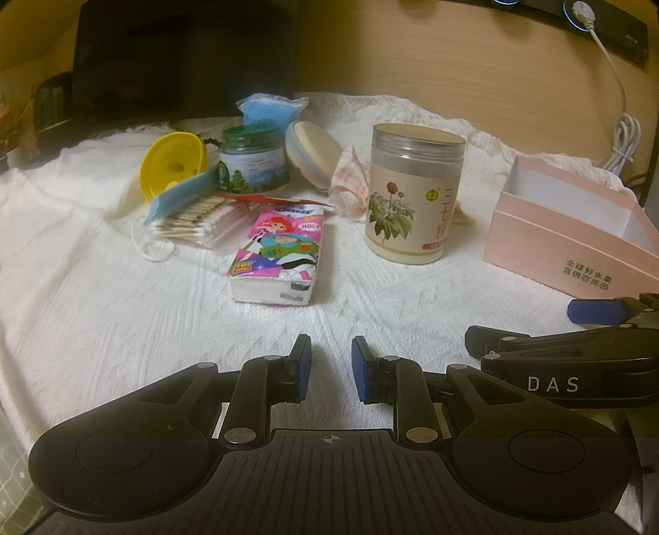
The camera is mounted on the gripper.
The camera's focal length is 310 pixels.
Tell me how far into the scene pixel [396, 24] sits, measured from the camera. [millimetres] 365 mm from the camera.
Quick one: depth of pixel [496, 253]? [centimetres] 25 cm.
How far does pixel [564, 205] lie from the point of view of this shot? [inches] I'd estimate 13 in.
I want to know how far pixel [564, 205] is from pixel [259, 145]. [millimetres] Somewhere around 402 mm.
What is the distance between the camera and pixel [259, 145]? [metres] Depth: 0.30 m.
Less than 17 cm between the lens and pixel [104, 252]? no
